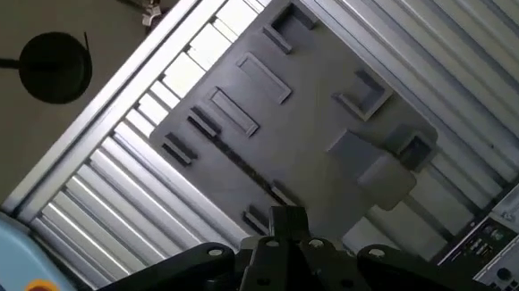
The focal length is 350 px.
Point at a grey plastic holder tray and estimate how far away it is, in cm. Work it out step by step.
Position in the image: (281, 125)
Endpoints: (215, 64), (370, 206)
Span in pixels = √((370 - 215)² + (206 - 64)²) = 210 px
Real span ≈ 21.3 cm
Depth = focal length · real span / span in pixels = 350 · 21.3 / 210 = 35.5 cm
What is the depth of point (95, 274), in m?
0.376
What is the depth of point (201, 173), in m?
0.357
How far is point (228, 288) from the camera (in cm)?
10.6
